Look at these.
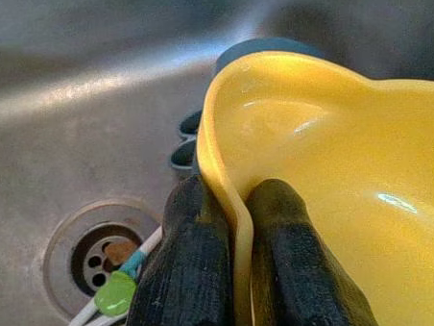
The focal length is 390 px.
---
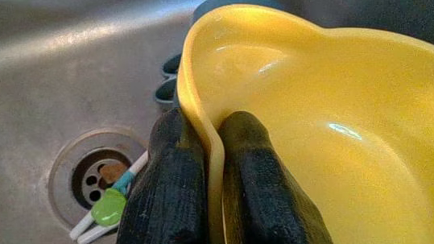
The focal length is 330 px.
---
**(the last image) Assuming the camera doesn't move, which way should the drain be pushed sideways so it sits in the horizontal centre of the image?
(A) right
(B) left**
(A)

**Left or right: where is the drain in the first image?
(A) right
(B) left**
(B)

